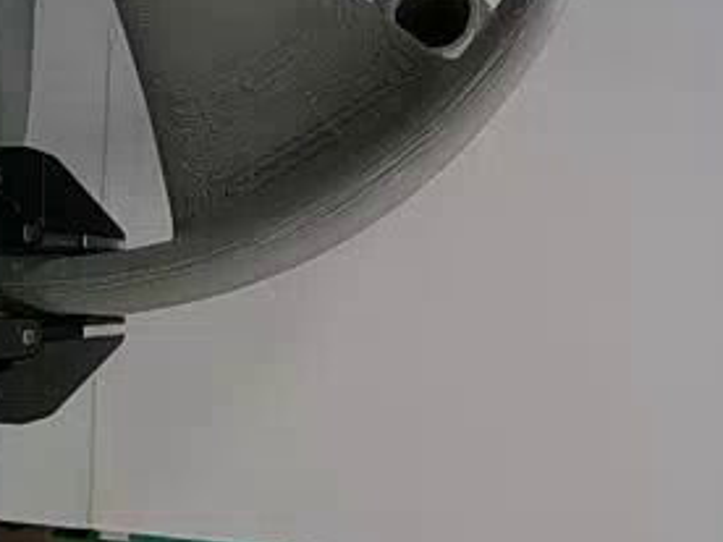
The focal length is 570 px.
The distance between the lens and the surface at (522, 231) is 13.8 in.
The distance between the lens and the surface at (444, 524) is 13.9 in.
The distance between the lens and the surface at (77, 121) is 14.4 in.
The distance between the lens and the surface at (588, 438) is 13.7 in.
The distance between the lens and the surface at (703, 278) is 13.6 in.
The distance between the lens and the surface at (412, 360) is 14.0 in.
